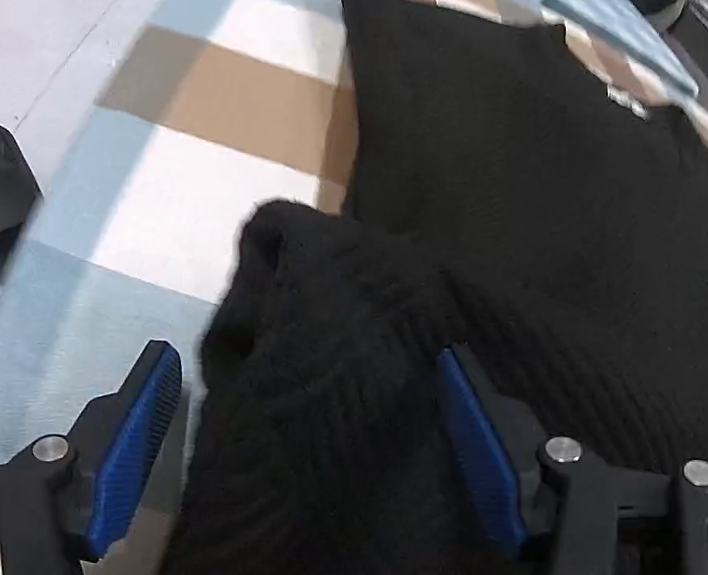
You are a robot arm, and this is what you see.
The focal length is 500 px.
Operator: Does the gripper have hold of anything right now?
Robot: Its blue-padded fingers are open around part of a black garment, and one seems to be touching it, but it doesn't look firmly gripped.
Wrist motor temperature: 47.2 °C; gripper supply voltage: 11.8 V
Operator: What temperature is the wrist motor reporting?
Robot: 47.2 °C
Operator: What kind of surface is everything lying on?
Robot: A checked cloth in blue, white and brown
Operator: Looking at this photo, what's the depth of the checked tablecloth at x=225, y=93? Tell me briefly.
Robot: It's roughly 19 centimeters from the lens.
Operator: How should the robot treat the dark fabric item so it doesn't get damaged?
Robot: Grip it gently and avoid stretching it
Operator: Depth to pixel x=257, y=327, please. Tell me briefly.
Robot: Estimated at 13 centimeters.
Operator: What's the distance from my viewpoint to pixel x=670, y=265? Tell me briefly.
Robot: 23 centimeters or so.
Operator: Work out which of pixel x=34, y=51 and the black knit garment at x=525, y=165 is closer to the camera. Tell me briefly.
Robot: Pretty sure it's the black knit garment at x=525, y=165.
